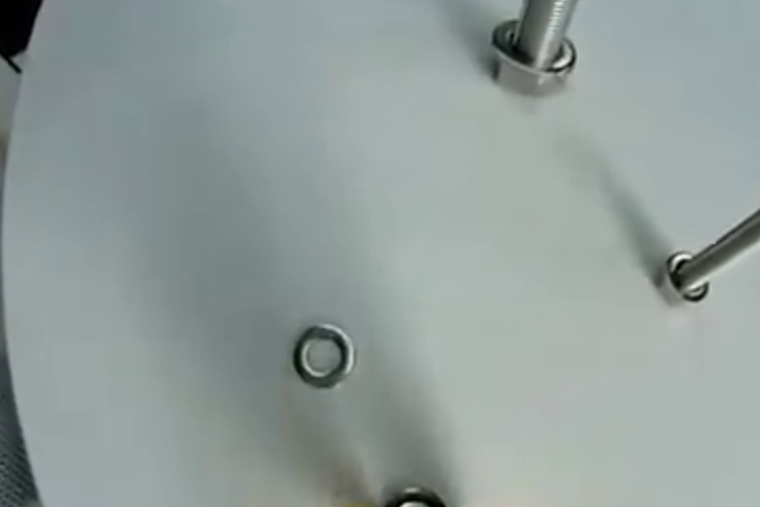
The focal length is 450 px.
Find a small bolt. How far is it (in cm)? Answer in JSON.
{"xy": [727, 253], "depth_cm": 10.7}
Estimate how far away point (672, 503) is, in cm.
12.0
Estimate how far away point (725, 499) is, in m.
0.119
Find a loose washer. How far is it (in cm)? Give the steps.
Position in the image: (321, 354)
Edge pixels: (324, 325), (324, 388)
Size in the image = 388 - 325 = 63 px
True size ≈ 1.9 cm
Distance = focal length * true size / size in the image = 450 * 1.9 / 63 = 13.6 cm
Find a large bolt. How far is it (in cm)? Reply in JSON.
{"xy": [546, 13], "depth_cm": 12.5}
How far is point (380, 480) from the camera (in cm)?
12.4
